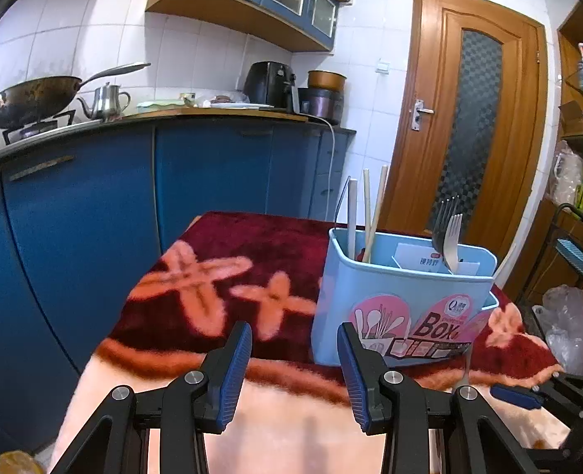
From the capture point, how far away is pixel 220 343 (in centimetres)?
21.5

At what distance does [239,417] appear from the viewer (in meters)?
0.148

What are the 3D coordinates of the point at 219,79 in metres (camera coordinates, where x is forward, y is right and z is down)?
(1.115, -0.372, -0.823)

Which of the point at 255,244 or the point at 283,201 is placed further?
the point at 283,201

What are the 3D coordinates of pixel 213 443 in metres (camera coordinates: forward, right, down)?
(0.125, -0.055, 0.138)

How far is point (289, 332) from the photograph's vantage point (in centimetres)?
23.8

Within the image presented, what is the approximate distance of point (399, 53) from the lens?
1.132m

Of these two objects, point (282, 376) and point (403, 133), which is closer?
point (282, 376)

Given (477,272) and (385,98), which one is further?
(385,98)

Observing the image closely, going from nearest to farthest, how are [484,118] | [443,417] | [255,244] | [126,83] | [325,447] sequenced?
[443,417] < [325,447] < [255,244] < [126,83] < [484,118]

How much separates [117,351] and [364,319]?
8.55 inches

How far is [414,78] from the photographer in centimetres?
108.6

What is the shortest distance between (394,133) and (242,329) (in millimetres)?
1535

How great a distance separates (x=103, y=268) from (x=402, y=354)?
63.1cm

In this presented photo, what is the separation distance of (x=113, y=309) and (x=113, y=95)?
2.412 feet

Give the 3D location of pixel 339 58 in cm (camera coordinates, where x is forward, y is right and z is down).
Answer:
(133.6, 29.5, -115.3)

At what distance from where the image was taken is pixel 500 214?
109.5 cm

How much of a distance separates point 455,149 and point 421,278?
1.355 m

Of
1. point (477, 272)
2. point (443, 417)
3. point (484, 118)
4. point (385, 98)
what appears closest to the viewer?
point (443, 417)

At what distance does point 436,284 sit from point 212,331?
7.97 inches

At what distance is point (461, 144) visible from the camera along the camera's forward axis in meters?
1.105

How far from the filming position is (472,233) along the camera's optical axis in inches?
48.23

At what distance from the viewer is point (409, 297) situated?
0.562 ft
